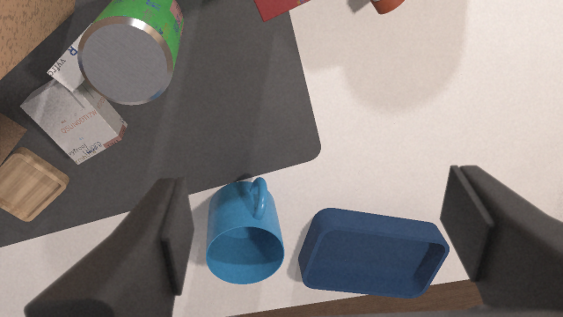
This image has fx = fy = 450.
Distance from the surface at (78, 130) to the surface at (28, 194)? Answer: 12 cm.
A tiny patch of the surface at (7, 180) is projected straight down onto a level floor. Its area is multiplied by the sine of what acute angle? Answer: 90 deg.
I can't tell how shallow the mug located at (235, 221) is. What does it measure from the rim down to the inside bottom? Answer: 7 cm.
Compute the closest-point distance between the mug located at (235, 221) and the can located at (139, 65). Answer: 16 cm.
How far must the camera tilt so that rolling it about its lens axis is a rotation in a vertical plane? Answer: 58 deg.
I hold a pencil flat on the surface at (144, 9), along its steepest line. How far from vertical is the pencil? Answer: 0 deg.
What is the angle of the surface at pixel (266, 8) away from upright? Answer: 90 deg.
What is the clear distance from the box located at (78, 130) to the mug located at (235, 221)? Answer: 13 cm.
